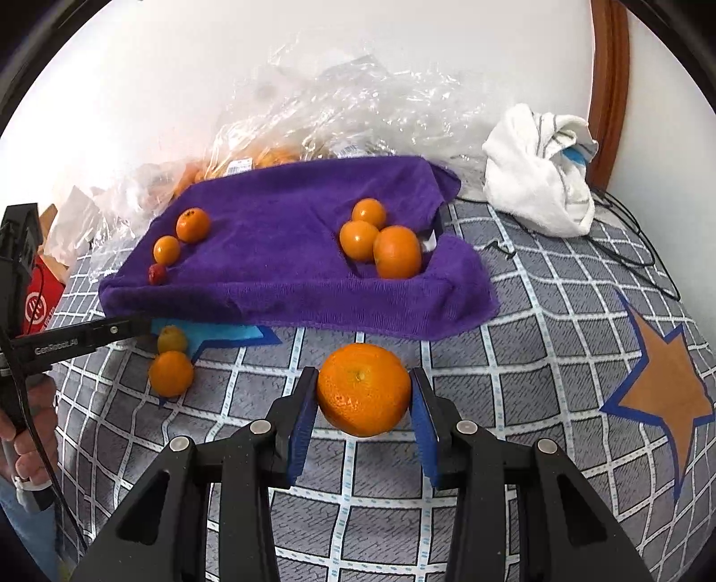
Need to know if the large orange at pixel (362,389) is further from the camera than the crumpled white cloth at pixel (536,179).
A. No B. Yes
Answer: A
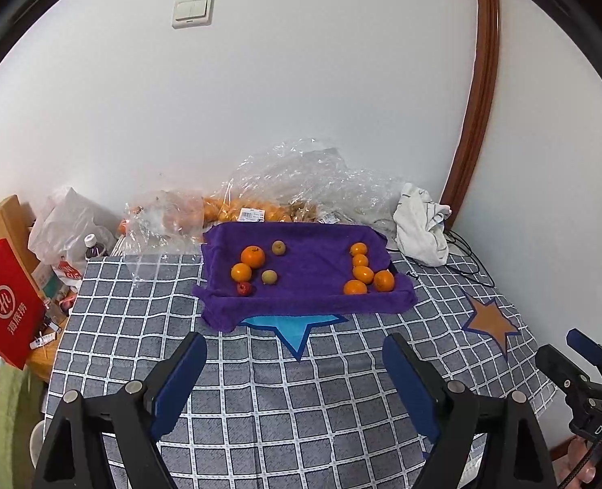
Need to know if the checked tablecloth at pixel (282,392) is further from the camera than the purple towel at pixel (310,285).
A. No B. Yes
Answer: A
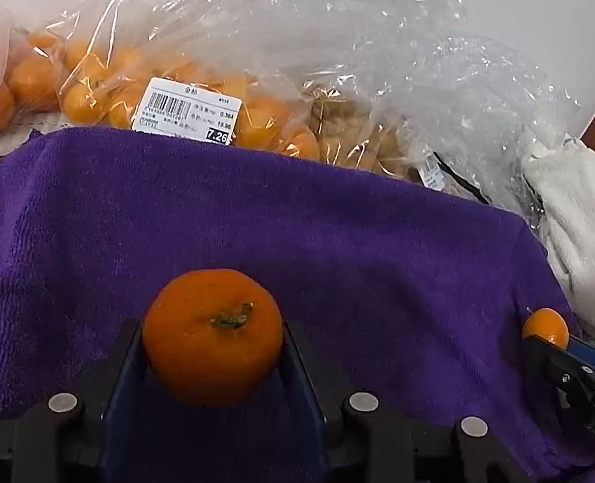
Need to know if the spot at pixel (334,354) is further from the camera than the stemmed tangerine at pixel (211,345).
A. No B. Yes
Answer: B
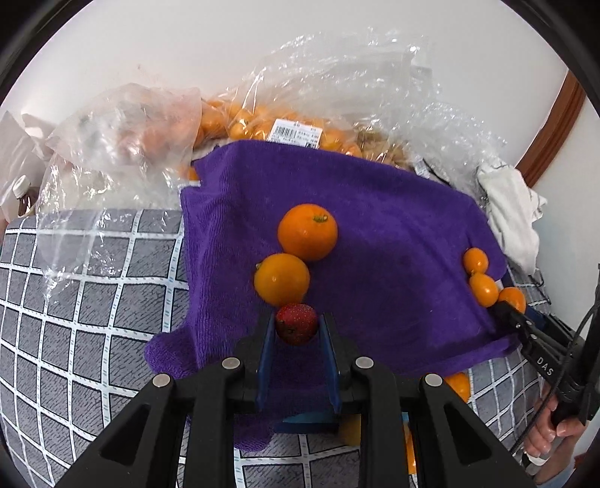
Need to know if the small red strawberry at pixel (296,324) is further from the camera than the purple towel at pixel (394,240).
A. No B. Yes
Answer: A
